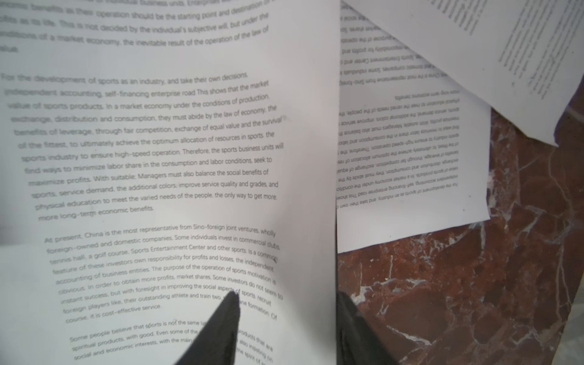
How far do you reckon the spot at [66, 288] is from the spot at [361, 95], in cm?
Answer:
~22.8 cm.
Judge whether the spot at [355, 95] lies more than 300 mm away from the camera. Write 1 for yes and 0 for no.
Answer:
0
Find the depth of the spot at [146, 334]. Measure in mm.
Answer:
~144 mm.
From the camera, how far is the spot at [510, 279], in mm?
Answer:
~208 mm.
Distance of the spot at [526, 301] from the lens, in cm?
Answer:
~21.8 cm.
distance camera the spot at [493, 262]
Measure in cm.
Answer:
~20.0 cm.
